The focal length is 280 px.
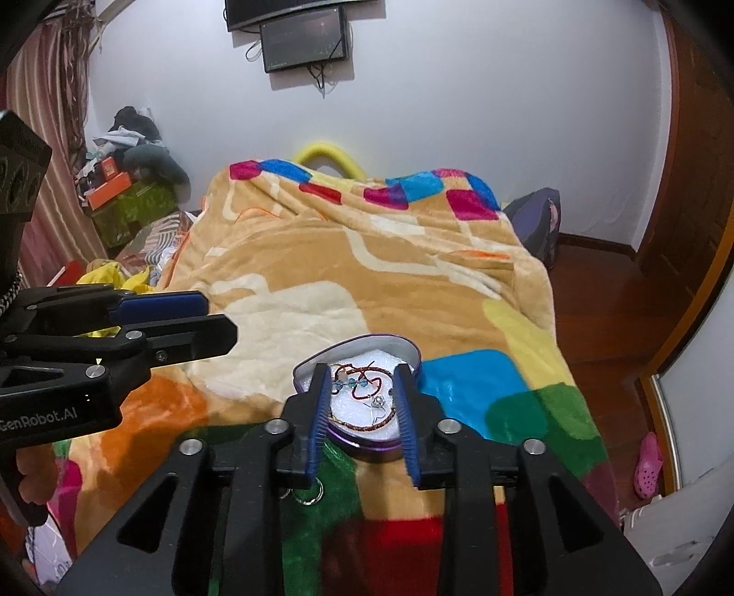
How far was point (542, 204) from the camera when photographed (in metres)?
1.062

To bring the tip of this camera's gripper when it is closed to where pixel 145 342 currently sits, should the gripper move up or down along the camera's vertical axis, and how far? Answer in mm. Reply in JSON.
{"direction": "up", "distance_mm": 22}

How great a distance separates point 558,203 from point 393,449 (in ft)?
4.500

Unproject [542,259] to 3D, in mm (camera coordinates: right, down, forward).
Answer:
(880, -207, 1133)

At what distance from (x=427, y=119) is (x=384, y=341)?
127.9 centimetres

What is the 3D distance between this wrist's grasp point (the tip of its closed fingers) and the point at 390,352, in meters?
0.109

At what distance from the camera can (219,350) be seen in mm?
116

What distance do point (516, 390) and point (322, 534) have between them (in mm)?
192

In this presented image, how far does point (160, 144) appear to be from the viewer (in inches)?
48.85

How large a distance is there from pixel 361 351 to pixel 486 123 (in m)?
1.354

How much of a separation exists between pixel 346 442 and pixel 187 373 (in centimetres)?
17.9

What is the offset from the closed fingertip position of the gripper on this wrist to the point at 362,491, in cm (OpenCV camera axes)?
(0.3, 8.8, 2.9)

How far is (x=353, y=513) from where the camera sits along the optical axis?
14.8 centimetres

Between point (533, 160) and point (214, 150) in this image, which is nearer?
point (533, 160)

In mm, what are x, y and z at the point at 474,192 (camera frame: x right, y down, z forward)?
(284, -268, 607)

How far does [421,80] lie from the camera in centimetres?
96.6

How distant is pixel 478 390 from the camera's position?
21.5cm

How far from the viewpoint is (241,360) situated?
0.264 m

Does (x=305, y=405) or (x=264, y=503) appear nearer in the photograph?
(x=264, y=503)

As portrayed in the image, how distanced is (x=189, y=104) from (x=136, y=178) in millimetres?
523

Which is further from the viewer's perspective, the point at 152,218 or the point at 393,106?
the point at 152,218

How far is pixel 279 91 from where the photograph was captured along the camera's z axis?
1.073 meters

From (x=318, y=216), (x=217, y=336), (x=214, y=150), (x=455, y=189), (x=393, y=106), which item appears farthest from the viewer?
(x=214, y=150)

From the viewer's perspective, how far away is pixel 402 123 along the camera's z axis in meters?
1.132

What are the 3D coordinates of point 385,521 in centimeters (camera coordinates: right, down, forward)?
(1.8, 13.8, 14.0)

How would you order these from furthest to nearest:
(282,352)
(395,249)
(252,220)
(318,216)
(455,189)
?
(455,189), (252,220), (318,216), (395,249), (282,352)

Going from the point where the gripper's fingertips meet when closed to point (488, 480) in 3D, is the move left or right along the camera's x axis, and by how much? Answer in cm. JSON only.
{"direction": "right", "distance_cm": 3.1}
